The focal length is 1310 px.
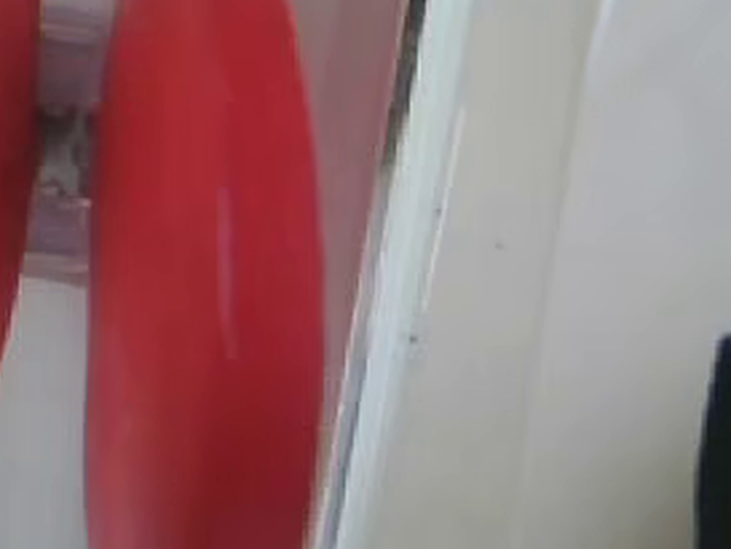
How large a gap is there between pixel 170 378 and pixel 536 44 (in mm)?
87

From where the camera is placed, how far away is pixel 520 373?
19.8 cm

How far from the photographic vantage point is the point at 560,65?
0.586 feet

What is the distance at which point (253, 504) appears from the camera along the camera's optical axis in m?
0.105

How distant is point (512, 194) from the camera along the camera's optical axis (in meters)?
0.187

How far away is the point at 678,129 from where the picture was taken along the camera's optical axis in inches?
7.18

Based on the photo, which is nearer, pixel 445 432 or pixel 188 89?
pixel 188 89

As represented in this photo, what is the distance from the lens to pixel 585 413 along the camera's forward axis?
0.659 feet

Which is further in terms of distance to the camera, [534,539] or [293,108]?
[534,539]

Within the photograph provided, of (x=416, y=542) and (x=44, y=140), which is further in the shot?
(x=416, y=542)

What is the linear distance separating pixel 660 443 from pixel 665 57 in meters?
0.059

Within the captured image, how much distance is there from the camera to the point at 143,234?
120mm

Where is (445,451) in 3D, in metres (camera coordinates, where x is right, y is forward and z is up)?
(0.012, 0.204, -0.026)

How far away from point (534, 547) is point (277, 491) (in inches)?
4.48

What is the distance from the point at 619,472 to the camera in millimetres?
205

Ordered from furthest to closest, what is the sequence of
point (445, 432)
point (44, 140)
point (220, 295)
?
point (445, 432)
point (44, 140)
point (220, 295)

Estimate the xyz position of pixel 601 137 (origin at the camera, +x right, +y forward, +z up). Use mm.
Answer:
(33, 183, 19)

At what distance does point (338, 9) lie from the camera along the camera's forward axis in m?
0.175

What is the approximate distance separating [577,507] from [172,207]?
114mm

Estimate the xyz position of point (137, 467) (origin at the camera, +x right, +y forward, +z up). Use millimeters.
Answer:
(-20, 120, -17)

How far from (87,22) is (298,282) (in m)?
0.086

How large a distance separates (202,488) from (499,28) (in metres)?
0.092

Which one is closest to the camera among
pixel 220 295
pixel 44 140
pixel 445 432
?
pixel 220 295
